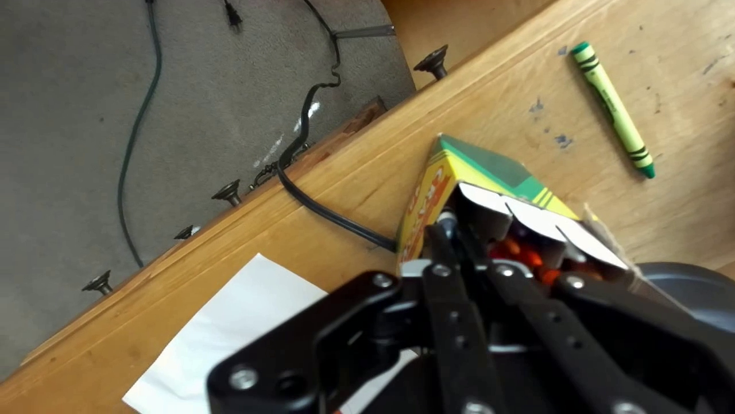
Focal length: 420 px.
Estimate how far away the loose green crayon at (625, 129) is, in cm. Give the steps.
True size ≈ 8.9 cm
Opposite edges: (577, 44), (652, 177)
Size in pixels = sqrt((652 - 577)^2 + (177 - 44)^2) = 153 px
Distance from the camera = focal length * true size / size in pixels = 420 * 8.9 / 153 = 24.4 cm
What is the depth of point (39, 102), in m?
1.062
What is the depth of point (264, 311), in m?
0.283
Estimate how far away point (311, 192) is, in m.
0.274
